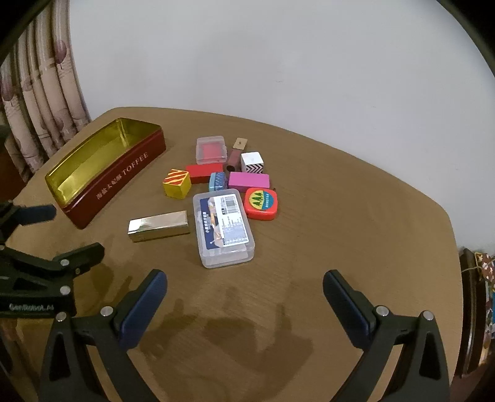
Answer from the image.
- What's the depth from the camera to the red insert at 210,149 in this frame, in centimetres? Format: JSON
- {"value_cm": 31.9}
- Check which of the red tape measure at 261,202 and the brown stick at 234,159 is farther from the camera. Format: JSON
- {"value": "brown stick"}
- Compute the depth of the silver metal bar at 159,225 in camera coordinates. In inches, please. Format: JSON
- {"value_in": 8.7}
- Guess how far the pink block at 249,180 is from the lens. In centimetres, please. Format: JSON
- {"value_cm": 27.7}
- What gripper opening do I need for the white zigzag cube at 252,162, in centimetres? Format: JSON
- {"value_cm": 3.5}
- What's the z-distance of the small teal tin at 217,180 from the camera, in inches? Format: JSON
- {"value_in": 10.1}
